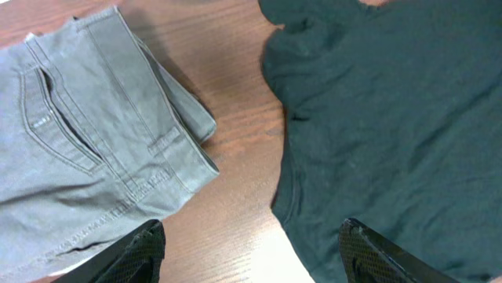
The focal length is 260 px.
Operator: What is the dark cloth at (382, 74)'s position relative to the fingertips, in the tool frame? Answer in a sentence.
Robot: The fingertips will meet the dark cloth at (382, 74) after a gripper-frame move of 17.7 centimetres right, 0.3 centimetres up and 28.1 centimetres forward.
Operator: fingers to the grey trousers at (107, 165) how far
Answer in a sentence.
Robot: Distance from the claw tips to the grey trousers is estimated at 22.6 centimetres.
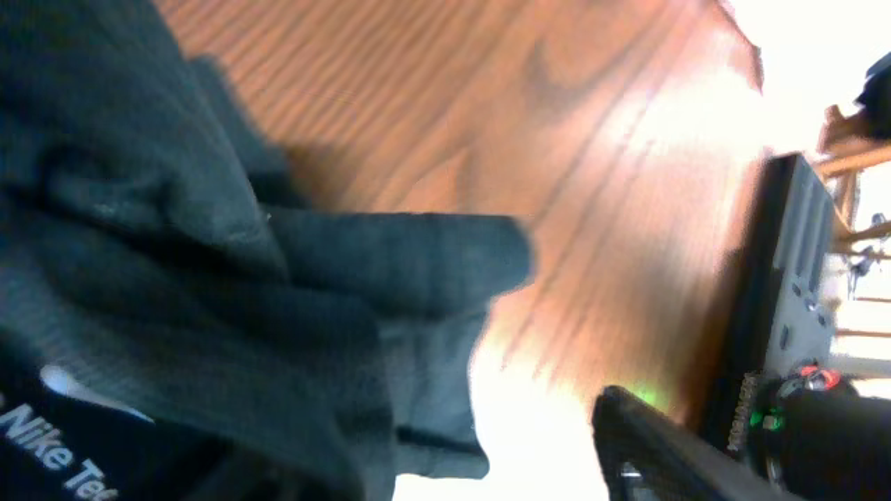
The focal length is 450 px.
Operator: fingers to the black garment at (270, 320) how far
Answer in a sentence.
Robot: Distance from the claw tips to the black garment at (270, 320) is estimated at 6.0 centimetres.
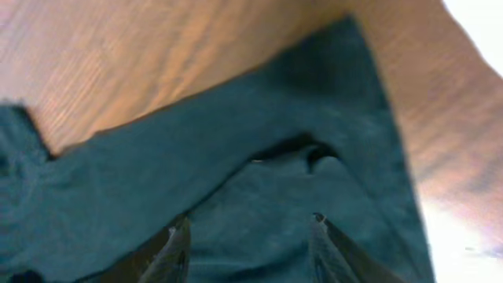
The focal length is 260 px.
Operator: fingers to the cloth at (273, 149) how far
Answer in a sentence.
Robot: Distance from the claw tips to the cloth at (273, 149) is estimated at 10.6 centimetres.
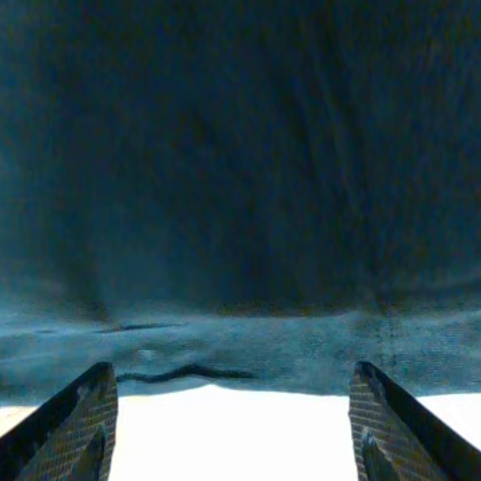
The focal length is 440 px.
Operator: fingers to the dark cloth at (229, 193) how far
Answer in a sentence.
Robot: Distance from the claw tips to the dark cloth is estimated at 5.0 centimetres.
